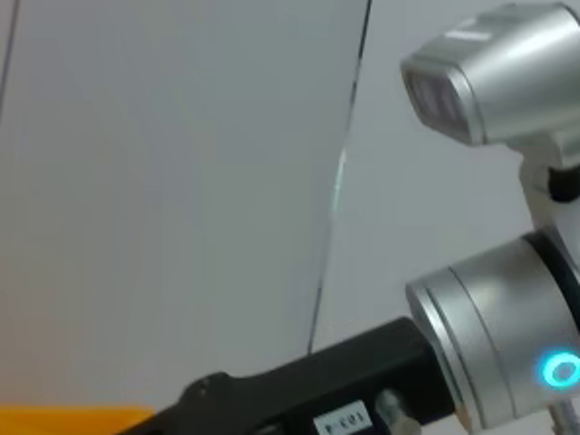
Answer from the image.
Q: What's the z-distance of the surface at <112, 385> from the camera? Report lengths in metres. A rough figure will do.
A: approximately 0.72m
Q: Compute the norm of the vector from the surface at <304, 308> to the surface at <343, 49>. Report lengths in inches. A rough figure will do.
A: approximately 8in
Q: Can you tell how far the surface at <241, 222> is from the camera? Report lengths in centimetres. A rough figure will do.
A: approximately 83cm
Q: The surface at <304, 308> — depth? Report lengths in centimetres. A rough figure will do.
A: approximately 93cm
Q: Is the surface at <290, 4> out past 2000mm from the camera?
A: nope
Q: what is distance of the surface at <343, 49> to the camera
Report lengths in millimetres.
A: approximately 929mm
